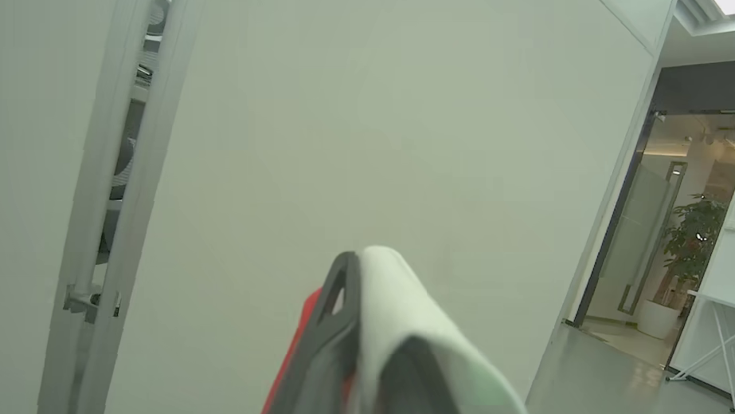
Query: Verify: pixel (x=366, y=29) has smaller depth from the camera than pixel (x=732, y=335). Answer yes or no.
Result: Yes
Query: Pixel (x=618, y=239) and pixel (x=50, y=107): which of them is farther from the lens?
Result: Pixel (x=618, y=239)
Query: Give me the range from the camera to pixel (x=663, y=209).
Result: 152.0 in
